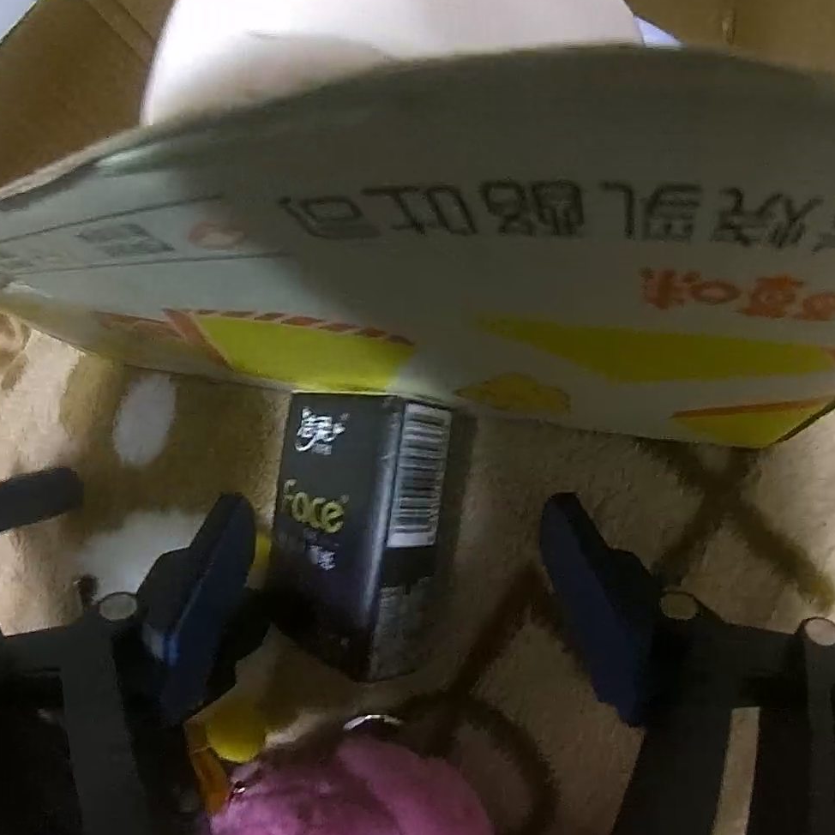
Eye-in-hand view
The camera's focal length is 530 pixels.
Which is it for the black tissue pack @ (366, 543) to reach the printed cardboard box @ (572, 260): farther from the camera, or closer to it?
closer

I need the printed cardboard box @ (572, 260) at the black tissue pack @ (366, 543). Do I move it left or right in the picture?
left

Up or down in the image: which way must the black tissue pack @ (366, 543) move to reach the printed cardboard box @ (572, 260)?
up

Would a 3 cm gap between the fingers be too small for the black tissue pack @ (366, 543)? (Y/N)
Y

